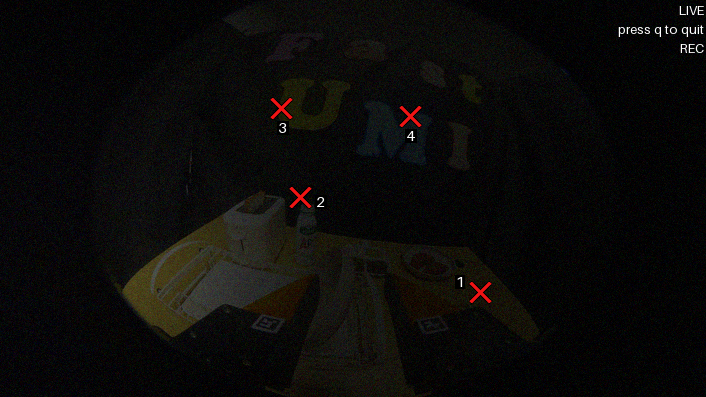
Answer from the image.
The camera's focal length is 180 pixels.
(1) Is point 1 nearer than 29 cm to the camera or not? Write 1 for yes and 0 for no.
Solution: 0
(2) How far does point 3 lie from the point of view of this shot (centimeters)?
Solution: I'd say 65.7 cm.
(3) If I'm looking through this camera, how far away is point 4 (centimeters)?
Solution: The depth is 75.5 cm.
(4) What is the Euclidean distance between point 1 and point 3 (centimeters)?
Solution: It's about 114.6 cm.
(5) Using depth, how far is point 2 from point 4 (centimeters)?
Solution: About 69.0 cm, straight-line.
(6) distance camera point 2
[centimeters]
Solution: It's about 79.5 cm away.
